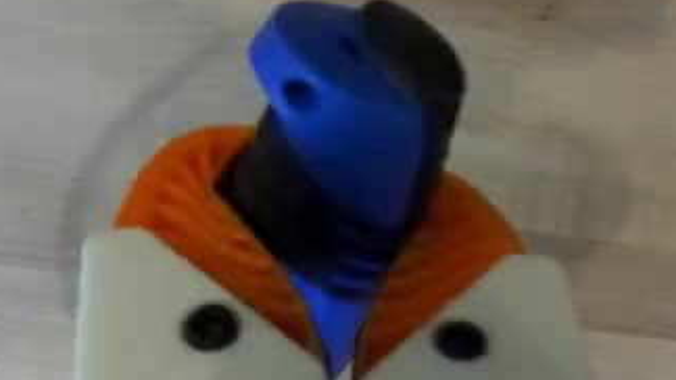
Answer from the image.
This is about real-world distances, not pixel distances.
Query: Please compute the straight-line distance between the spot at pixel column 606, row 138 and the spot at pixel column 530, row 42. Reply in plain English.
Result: Roughly 0.061 m in a straight line.
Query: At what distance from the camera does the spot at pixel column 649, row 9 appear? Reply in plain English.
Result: 0.364 m.
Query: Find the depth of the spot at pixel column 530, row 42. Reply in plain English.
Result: Roughly 0.361 m from the viewpoint.
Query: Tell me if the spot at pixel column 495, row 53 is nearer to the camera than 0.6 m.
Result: Yes
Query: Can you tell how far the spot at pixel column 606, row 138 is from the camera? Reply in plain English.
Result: Approximately 0.375 m.
